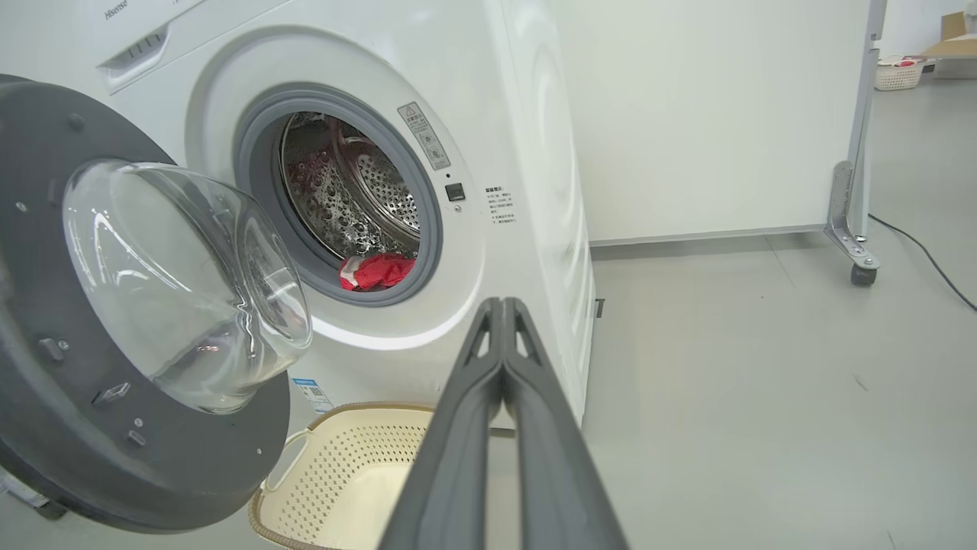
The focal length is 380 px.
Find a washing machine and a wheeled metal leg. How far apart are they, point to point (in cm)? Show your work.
Washing machine: pixel (375, 111), depth ≈ 40.6 cm
Wheeled metal leg: pixel (839, 234), depth ≈ 80.8 cm
Difference across the image ≈ 91.3 cm
Depth difference = 80.8 - 40.6 = 40.2 cm
Total distance = √(difference across the image² + depth difference²) = √(91.3² + 40.2²) = 99.8 cm
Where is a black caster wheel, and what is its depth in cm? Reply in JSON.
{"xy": [863, 276], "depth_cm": 72.9}
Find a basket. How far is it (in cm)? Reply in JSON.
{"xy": [324, 509], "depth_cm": 58.4}
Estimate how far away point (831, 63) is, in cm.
67.0
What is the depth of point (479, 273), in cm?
47.6
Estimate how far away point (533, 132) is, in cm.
42.0
